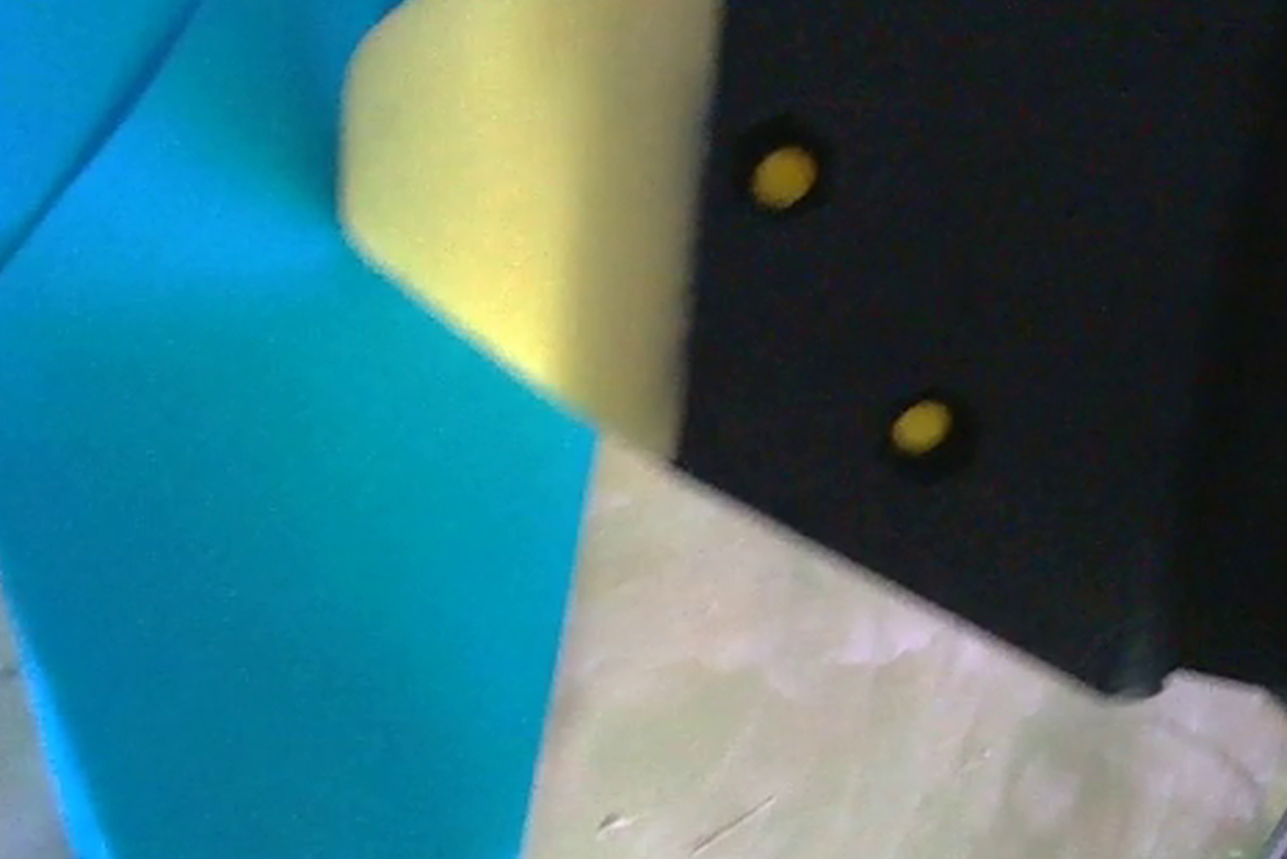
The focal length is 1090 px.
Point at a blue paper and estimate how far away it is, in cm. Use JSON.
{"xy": [280, 520], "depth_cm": 8.7}
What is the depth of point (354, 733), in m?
0.096
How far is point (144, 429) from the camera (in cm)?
7.8
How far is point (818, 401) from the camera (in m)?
0.064
